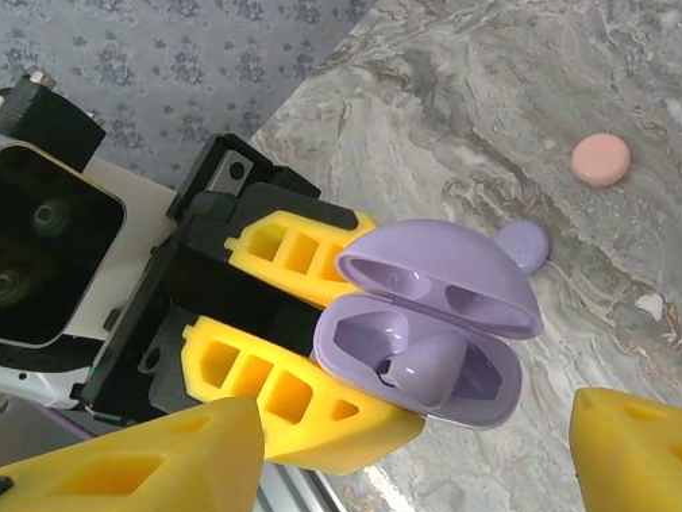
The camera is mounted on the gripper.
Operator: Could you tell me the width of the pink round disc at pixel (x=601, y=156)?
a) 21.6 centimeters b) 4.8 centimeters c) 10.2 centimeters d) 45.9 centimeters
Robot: b)
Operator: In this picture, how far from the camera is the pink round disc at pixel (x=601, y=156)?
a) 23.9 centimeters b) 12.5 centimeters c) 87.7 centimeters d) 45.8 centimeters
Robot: d)
